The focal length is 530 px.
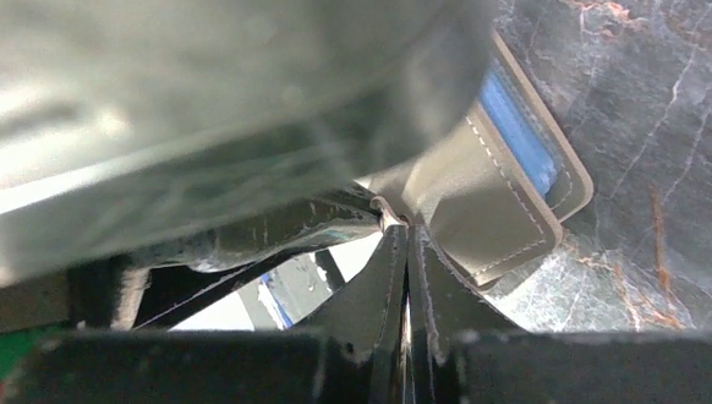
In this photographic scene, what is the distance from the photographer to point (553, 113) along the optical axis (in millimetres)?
124

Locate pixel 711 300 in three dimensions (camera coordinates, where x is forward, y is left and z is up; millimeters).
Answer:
(103, -73, -21)

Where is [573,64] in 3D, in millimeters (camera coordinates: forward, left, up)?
(116, -50, 32)

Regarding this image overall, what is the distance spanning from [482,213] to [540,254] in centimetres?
1.7

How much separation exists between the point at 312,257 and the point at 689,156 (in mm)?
188

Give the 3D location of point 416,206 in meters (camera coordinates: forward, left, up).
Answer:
(0.150, -0.018, -0.001)

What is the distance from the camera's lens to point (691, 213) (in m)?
0.102

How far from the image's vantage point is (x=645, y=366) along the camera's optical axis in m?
0.031

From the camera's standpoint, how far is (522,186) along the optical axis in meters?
0.123

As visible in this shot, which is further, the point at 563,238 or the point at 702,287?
the point at 563,238

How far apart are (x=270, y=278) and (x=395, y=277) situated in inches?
8.60

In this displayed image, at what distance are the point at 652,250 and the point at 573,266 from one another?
0.076 feet

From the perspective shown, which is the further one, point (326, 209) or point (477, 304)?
point (326, 209)

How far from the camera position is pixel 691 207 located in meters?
0.101

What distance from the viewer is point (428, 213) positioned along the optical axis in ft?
0.479

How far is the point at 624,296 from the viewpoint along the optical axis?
0.120 m

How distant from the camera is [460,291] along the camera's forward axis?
9.2cm

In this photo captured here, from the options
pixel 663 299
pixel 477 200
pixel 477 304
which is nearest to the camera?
pixel 477 304

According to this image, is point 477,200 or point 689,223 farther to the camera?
point 477,200

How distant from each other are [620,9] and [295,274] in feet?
0.698

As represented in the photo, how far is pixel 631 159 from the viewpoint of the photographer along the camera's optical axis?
0.360 ft

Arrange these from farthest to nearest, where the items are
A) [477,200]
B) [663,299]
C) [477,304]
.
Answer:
[477,200], [663,299], [477,304]

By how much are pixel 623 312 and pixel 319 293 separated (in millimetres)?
164
